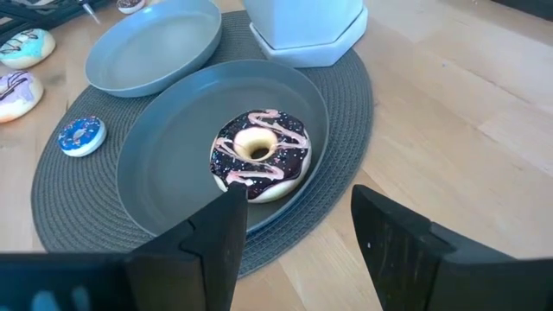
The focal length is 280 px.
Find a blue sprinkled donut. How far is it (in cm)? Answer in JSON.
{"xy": [81, 136], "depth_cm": 30.0}
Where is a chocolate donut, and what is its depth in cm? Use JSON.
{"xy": [265, 132], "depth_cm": 23.1}
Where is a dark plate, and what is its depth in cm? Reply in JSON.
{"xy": [166, 181], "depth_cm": 25.9}
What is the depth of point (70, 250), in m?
0.242
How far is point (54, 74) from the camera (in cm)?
43.2
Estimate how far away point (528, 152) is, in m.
0.199
